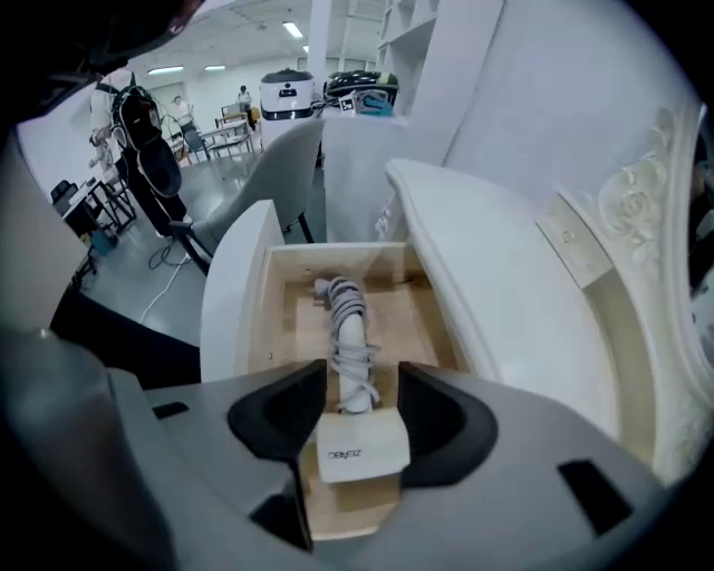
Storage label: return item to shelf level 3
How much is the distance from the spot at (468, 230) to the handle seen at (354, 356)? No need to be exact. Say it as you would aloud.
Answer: twenty centimetres
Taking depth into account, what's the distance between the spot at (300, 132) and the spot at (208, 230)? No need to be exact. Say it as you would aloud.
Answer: thirty centimetres
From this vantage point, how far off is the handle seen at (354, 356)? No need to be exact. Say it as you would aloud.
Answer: seventeen centimetres
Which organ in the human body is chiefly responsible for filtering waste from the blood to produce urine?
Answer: The kidney
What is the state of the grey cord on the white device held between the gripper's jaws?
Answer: Wrapped around the device
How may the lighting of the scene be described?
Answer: Bright indoor lighting
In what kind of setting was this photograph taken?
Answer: An indoor room with furniture
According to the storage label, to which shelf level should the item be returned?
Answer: Level 3
